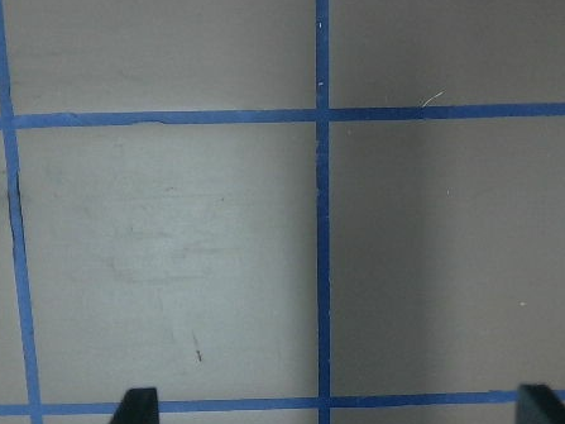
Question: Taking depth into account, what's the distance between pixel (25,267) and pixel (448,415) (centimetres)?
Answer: 36.7

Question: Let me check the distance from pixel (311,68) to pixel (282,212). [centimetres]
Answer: 11.3

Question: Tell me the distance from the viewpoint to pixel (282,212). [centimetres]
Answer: 46.3

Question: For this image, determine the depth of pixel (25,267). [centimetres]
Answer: 47.0

